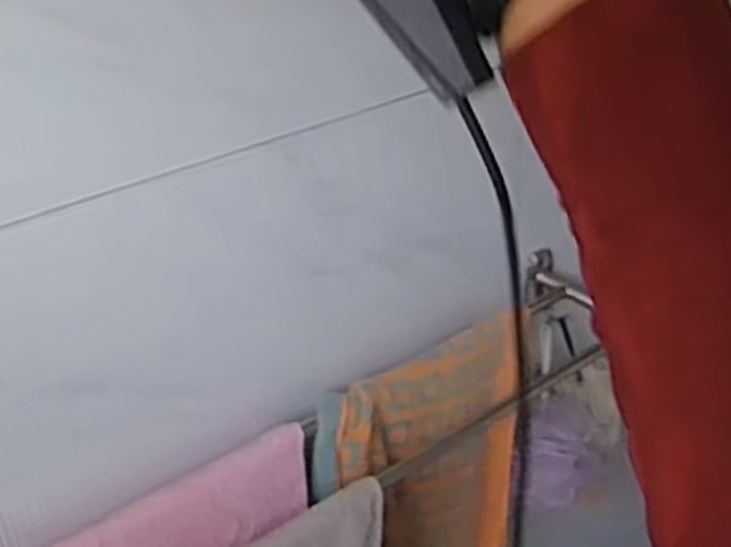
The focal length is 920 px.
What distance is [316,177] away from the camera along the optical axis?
0.793 m

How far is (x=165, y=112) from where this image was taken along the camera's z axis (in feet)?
2.197

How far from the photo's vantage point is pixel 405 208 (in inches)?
32.64

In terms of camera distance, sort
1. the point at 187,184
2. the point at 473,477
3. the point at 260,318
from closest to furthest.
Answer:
the point at 187,184, the point at 260,318, the point at 473,477

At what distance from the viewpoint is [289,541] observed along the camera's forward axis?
763 millimetres

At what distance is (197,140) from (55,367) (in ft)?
0.723

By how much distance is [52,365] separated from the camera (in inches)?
28.64

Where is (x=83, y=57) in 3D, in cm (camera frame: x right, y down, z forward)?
(-19.5, -14.9, 62.8)

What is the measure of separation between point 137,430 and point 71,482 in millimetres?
71

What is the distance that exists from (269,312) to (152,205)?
16.1 cm

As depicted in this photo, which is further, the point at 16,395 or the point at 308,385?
the point at 308,385

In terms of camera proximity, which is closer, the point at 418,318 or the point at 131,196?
the point at 131,196

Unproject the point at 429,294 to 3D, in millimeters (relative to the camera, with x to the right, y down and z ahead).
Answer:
(61, 20, 877)

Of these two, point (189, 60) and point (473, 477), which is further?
point (473, 477)

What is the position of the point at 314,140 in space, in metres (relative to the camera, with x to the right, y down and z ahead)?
(-0.043, -0.113, 0.778)

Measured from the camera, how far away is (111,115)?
0.653 m

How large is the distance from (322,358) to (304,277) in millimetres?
90

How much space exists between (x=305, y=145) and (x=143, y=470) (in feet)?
1.066

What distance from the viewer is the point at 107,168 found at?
0.665 meters

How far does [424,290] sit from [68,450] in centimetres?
35.2

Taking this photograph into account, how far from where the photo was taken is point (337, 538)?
788 millimetres

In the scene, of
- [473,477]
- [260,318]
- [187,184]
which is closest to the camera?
[187,184]

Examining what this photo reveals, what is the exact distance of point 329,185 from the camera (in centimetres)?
80.2
